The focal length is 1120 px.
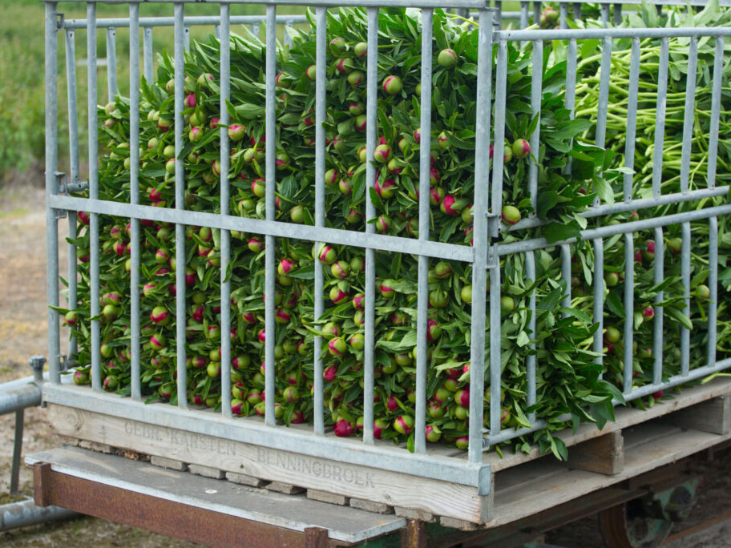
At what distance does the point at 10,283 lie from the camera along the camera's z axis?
36.8 ft

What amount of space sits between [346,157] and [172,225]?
910 mm

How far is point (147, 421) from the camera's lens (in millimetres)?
4567

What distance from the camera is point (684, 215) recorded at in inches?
185

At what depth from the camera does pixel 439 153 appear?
3839 mm

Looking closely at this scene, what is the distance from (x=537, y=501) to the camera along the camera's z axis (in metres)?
4.20

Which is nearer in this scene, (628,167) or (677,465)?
(628,167)

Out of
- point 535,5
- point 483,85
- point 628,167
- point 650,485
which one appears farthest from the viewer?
point 535,5

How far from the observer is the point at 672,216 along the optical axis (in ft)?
15.2

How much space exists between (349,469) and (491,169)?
120cm

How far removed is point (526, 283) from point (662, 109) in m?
1.20

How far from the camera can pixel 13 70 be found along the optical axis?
61.6ft

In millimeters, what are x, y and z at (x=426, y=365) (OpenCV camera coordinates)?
(209, 317, 3881)

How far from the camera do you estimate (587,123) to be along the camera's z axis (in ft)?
13.0

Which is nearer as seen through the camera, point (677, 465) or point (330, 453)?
point (330, 453)

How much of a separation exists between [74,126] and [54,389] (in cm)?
113

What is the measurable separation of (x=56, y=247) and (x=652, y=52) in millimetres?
2882

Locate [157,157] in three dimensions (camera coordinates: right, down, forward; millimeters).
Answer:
(-846, -474, 4581)

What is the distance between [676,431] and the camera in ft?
17.0

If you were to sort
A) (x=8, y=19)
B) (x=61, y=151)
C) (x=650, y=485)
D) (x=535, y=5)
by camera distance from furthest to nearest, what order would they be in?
(x=8, y=19)
(x=61, y=151)
(x=535, y=5)
(x=650, y=485)

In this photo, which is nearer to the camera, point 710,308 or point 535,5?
point 710,308

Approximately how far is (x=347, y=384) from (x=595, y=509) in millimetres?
1566

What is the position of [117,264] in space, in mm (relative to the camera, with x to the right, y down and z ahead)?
(-1039, -39, 4718)
